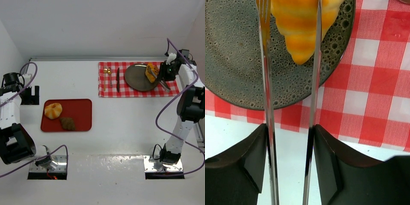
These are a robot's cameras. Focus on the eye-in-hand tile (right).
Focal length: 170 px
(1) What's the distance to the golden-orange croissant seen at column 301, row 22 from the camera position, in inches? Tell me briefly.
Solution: Depth: 6.4 in.
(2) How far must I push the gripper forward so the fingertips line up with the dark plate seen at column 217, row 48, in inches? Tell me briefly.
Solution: 5.5 in more.
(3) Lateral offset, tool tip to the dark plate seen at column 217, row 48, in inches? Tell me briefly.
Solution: For the dark plate seen at column 217, row 48: 4.2 in left.
